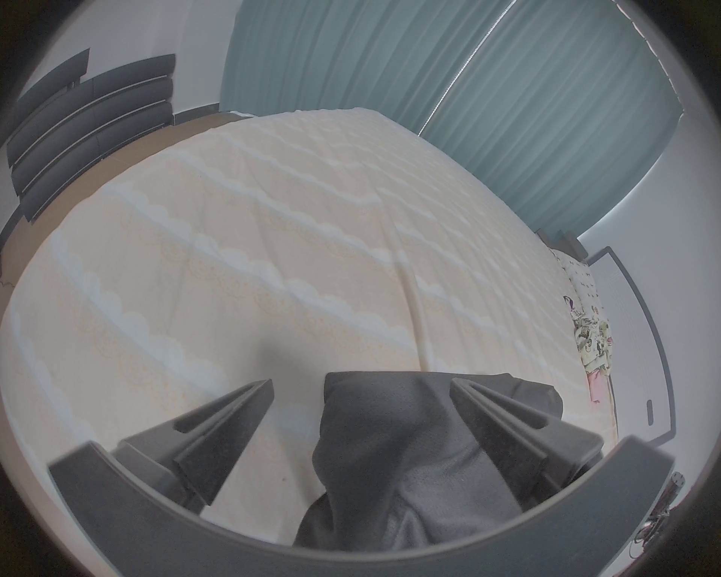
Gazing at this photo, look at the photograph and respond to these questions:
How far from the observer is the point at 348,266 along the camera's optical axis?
0.164 m

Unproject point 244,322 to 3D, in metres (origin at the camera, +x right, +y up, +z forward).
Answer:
(-0.070, -0.021, 0.107)

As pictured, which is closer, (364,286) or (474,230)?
(364,286)

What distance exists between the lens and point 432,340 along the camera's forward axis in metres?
0.160

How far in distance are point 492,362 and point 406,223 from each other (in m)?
0.196

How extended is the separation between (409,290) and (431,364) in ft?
0.225

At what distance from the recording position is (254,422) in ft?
0.230

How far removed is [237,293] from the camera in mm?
114

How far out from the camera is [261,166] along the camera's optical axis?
0.189 metres

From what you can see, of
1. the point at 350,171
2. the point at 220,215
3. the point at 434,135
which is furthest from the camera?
the point at 434,135

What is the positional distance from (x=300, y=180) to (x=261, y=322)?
0.173 metres

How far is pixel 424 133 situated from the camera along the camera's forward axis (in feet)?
3.508

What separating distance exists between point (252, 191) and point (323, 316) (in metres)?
0.144

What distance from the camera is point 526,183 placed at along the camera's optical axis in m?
1.084

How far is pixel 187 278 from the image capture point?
102 millimetres

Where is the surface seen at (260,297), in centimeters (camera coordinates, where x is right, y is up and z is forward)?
(-6.5, -0.6, 12.0)

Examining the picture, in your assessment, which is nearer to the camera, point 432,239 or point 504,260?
point 432,239

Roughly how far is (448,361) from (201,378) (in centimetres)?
17.9

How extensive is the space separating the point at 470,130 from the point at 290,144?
1390mm

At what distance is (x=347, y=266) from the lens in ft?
0.538

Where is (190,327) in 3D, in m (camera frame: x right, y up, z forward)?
(-0.098, -0.023, 0.091)

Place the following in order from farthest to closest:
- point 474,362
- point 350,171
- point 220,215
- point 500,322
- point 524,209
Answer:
1. point 524,209
2. point 350,171
3. point 500,322
4. point 474,362
5. point 220,215

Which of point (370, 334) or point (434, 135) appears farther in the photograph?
point (434, 135)
